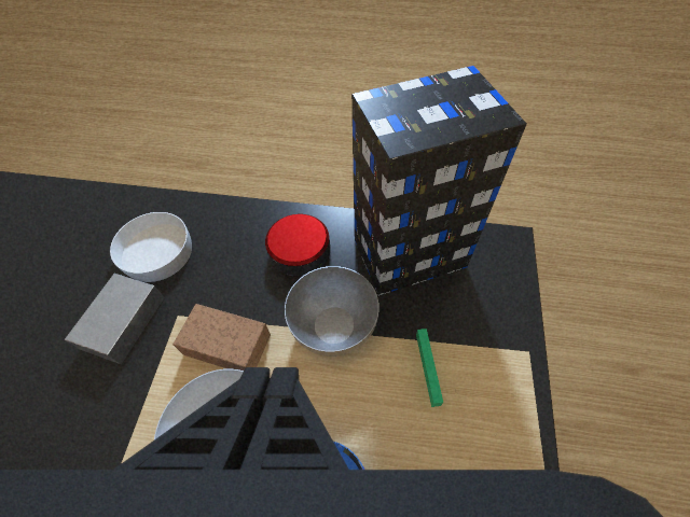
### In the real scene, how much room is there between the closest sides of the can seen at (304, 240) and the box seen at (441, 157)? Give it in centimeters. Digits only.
4

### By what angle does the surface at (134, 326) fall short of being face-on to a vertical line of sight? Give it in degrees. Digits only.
89

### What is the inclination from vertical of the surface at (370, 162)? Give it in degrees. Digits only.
0

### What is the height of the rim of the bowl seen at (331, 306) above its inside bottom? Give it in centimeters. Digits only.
5

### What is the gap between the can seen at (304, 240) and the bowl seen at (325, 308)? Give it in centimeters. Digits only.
3

